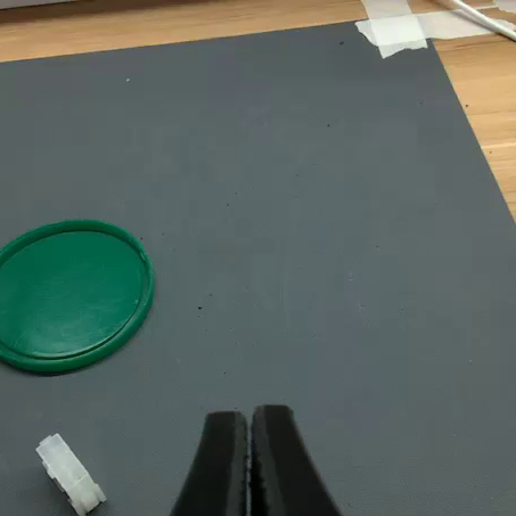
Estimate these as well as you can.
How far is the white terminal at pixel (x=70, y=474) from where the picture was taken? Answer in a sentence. The range from the camera to the white terminal at pixel (x=70, y=474) is 25.7 cm.
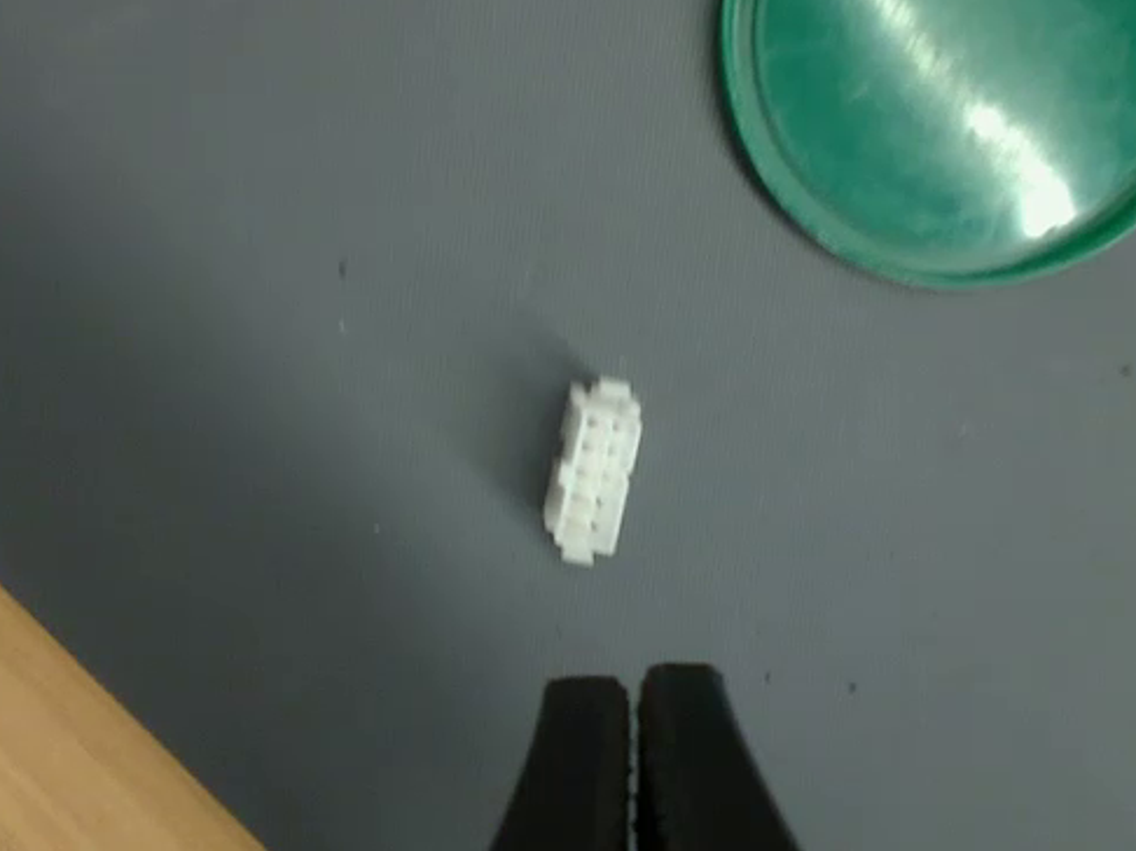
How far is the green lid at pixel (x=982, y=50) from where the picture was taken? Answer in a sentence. The range from the camera to the green lid at pixel (x=982, y=50) is 23.7 cm.
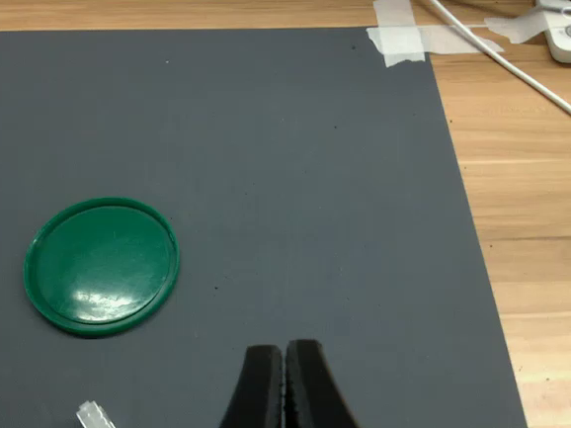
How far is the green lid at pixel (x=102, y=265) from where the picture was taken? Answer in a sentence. The range from the camera to the green lid at pixel (x=102, y=265) is 34.3 cm.
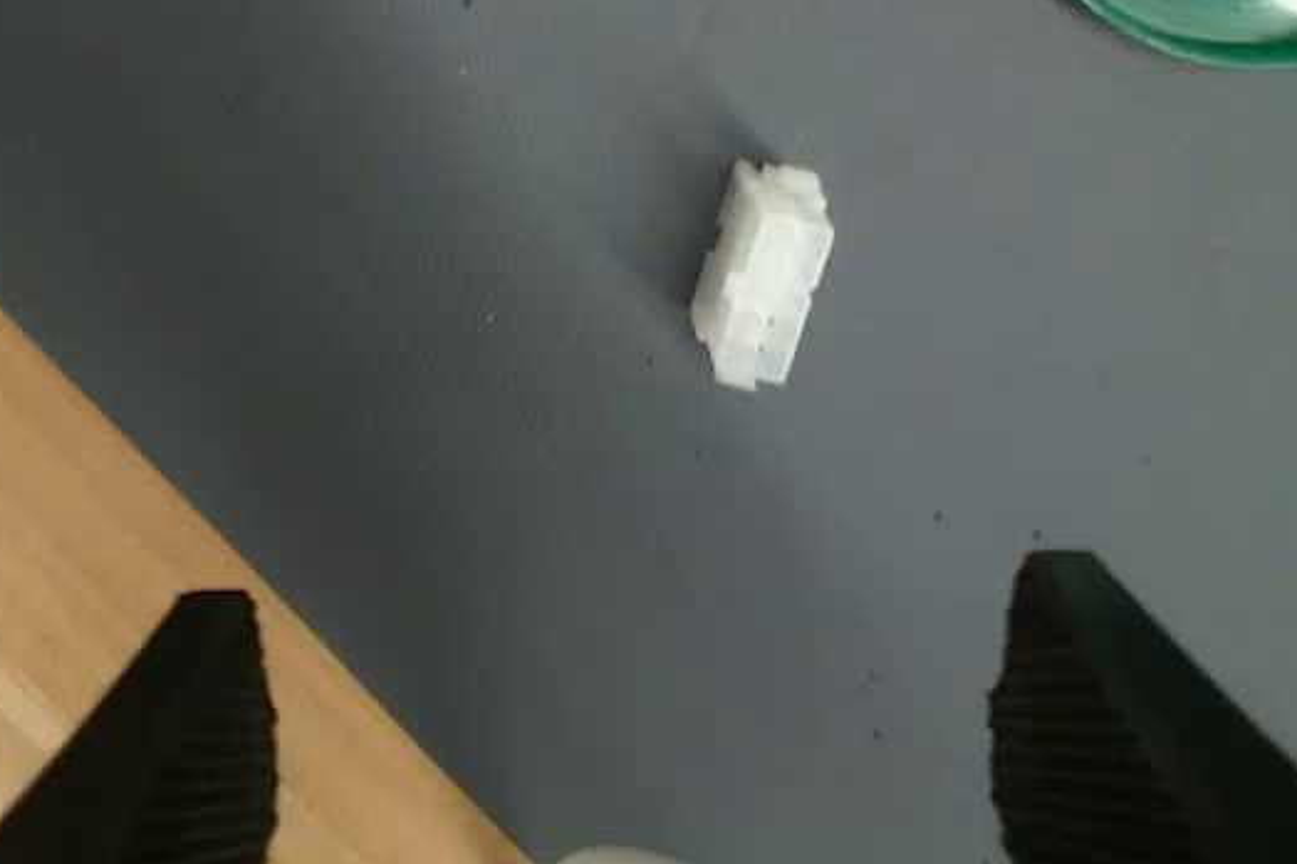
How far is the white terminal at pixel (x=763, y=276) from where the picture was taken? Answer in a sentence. The range from the camera to the white terminal at pixel (x=763, y=276) is 19.7 cm.
